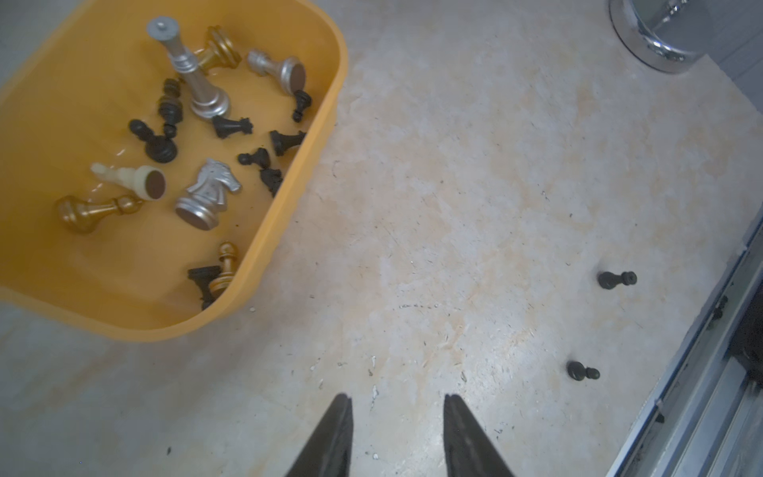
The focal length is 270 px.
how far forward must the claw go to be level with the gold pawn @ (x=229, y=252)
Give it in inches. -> The gold pawn @ (x=229, y=252): 4.6 in.
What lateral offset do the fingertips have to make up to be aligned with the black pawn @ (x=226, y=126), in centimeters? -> Should be 13.5 cm to the left.
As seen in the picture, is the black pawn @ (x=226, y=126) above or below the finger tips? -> In the picture, the black pawn @ (x=226, y=126) is above the finger tips.
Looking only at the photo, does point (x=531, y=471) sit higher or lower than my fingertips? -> Point (x=531, y=471) is lower in the photo.
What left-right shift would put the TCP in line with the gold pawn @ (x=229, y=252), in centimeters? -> Maybe 12.1 cm to the left.
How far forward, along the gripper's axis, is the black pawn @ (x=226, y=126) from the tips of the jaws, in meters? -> About 0.180 m along the axis.
